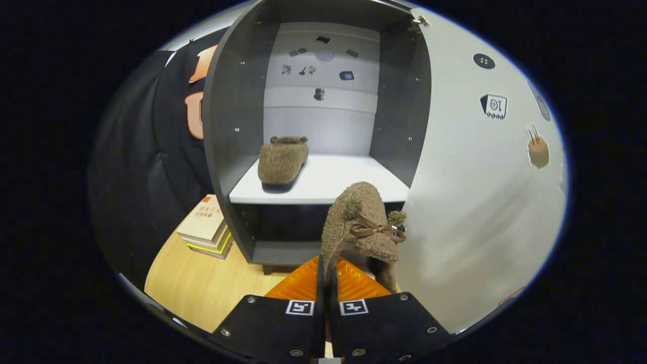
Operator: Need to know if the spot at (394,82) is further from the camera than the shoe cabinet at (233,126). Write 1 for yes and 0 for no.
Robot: 1
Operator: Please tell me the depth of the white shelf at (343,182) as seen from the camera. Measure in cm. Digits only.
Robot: 32.2
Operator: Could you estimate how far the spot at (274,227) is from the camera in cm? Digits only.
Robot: 41.9
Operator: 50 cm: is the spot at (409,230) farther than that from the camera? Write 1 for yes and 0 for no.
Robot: 0
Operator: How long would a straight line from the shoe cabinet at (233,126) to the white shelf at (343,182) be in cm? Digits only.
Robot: 24.1
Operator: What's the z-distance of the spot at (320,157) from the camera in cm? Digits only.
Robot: 46.0
